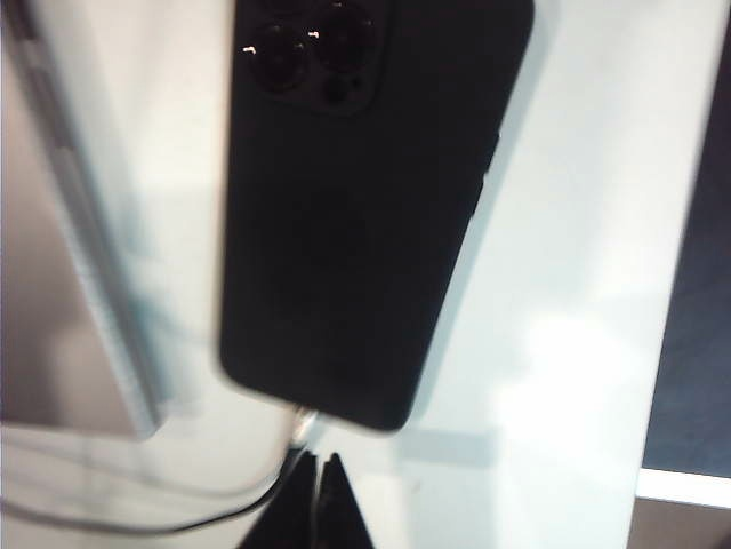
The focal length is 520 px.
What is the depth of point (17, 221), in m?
0.190
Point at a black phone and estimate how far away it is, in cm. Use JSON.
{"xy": [369, 103], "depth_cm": 15.1}
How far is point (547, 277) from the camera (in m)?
0.173
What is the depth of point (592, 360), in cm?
18.3
